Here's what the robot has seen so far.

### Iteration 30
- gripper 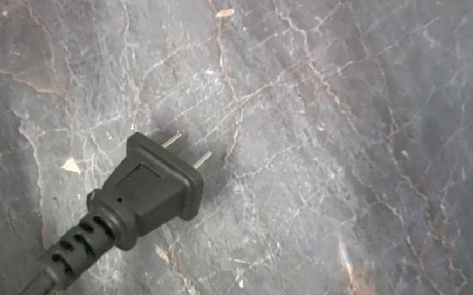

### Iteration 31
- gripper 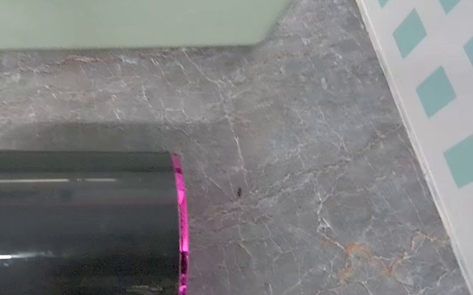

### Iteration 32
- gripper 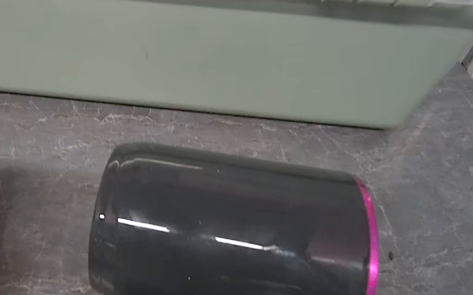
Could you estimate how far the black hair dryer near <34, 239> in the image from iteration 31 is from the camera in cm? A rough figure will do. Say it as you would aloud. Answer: twelve centimetres
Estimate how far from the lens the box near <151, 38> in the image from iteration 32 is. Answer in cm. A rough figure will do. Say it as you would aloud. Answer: twenty-four centimetres
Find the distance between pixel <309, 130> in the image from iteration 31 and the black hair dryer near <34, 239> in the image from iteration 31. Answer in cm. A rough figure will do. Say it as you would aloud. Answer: twenty centimetres
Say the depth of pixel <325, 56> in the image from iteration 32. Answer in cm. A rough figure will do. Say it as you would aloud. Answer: twenty-six centimetres
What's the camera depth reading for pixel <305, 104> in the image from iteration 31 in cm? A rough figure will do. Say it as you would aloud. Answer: twenty-nine centimetres
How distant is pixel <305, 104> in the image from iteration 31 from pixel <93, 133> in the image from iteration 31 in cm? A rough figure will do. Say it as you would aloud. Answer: fifteen centimetres
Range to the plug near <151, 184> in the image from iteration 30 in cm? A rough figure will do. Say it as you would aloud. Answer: eleven centimetres
